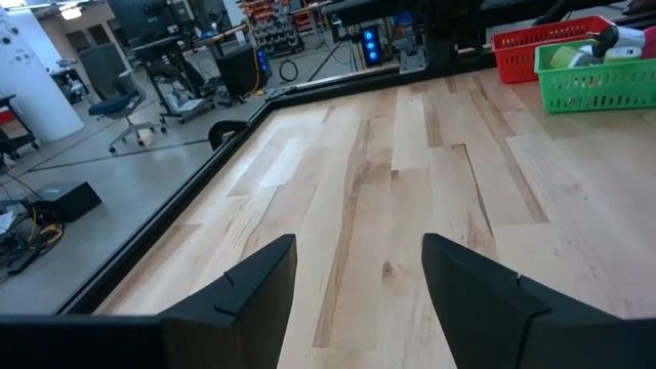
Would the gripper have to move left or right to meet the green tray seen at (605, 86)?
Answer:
The green tray seen at (605, 86)? right.
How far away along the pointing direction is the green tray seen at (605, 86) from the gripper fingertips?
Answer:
Roughly 28.1 centimetres.
